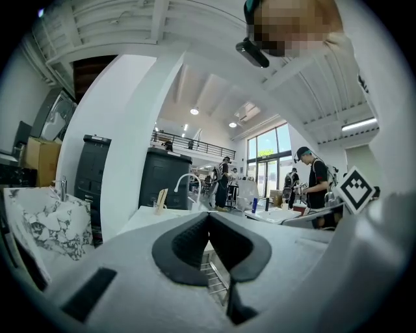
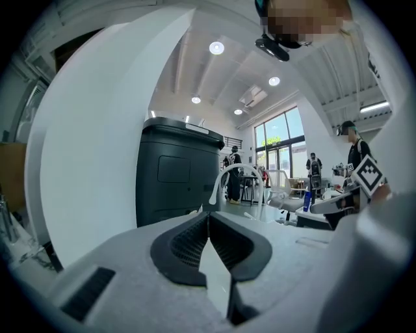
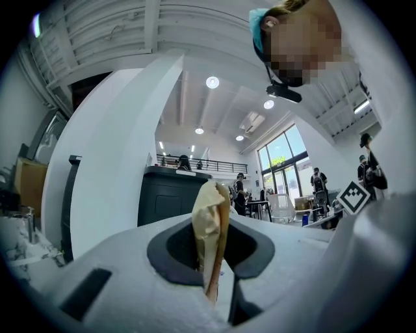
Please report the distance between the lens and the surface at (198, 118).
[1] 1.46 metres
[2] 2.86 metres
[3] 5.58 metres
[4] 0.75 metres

[3]

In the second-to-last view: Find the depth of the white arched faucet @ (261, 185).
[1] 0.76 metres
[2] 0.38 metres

[2]

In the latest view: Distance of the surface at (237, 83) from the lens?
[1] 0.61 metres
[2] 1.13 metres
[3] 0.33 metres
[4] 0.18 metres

[2]

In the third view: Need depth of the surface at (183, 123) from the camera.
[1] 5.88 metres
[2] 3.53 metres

[1]

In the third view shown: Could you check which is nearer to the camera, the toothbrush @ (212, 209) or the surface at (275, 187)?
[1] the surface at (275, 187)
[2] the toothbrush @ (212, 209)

[2]

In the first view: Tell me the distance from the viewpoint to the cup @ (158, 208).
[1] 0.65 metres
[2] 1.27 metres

[1]

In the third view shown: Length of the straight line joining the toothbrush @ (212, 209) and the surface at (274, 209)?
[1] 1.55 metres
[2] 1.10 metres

[1]

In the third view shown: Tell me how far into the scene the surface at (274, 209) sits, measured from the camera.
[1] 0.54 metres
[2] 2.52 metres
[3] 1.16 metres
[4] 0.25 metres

[3]

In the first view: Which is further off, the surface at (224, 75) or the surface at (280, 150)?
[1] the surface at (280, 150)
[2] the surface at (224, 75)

[1]

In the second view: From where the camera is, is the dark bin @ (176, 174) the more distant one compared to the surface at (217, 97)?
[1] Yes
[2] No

[2]

